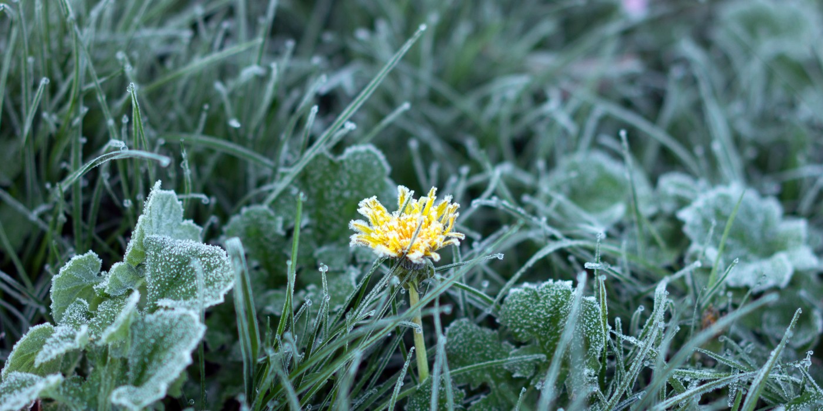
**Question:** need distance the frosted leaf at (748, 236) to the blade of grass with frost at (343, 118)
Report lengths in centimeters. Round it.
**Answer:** 15 centimeters.

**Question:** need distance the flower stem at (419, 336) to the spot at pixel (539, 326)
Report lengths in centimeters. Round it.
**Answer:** 4 centimeters.

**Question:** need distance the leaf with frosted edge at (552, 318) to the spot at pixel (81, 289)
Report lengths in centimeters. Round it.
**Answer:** 13 centimeters.

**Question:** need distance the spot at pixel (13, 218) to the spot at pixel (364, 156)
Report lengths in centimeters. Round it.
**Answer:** 12 centimeters.

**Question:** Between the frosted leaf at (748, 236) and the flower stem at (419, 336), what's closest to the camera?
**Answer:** The flower stem.

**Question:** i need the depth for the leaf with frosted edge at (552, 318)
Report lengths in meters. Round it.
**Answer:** 0.24 meters.

